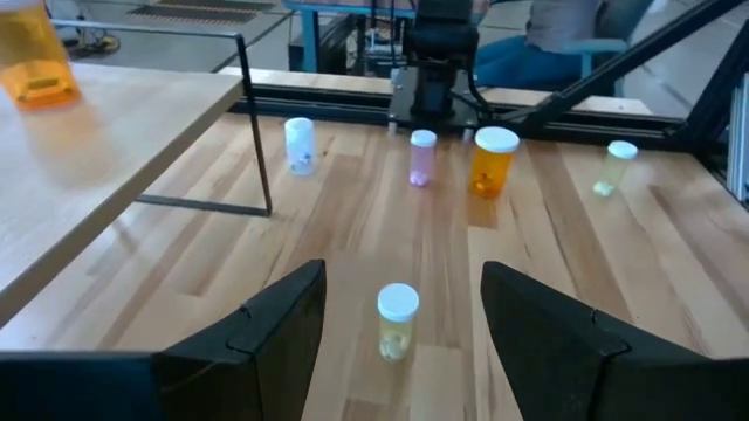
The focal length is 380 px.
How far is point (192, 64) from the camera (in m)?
3.031
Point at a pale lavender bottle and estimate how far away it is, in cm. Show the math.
Position in the image: (423, 136)
Edges: (422, 186), (423, 130)
Size in pixels = √((423 − 422)² + (186 − 130)²) = 56 px
True size ≈ 6.5 cm
Depth = focal length × true size / size in pixels = 380 × 6.5 / 56 = 44.1 cm
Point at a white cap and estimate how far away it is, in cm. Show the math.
Position in the image: (399, 296)
Edges: (378, 302), (418, 302)
Size in pixels = 418 − 378 = 40 px
True size ≈ 2.6 cm
Depth = focal length × true size / size in pixels = 380 × 2.6 / 40 = 24.7 cm
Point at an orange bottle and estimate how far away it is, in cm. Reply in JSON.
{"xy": [38, 81], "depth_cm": 25.2}
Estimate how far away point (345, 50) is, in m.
2.346
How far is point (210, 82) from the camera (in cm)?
29.7
